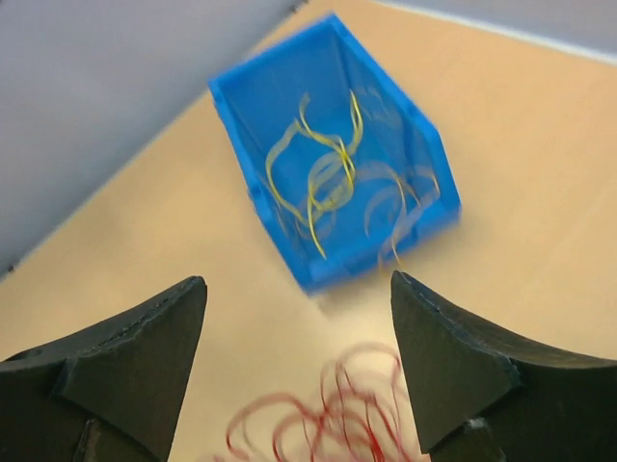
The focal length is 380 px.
Relative to my fingers, the small blue bin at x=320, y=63 is on my right.
Ignoring sideways offset, the small blue bin is ahead of the fingertips along the gripper's pointing direction by 13 in.
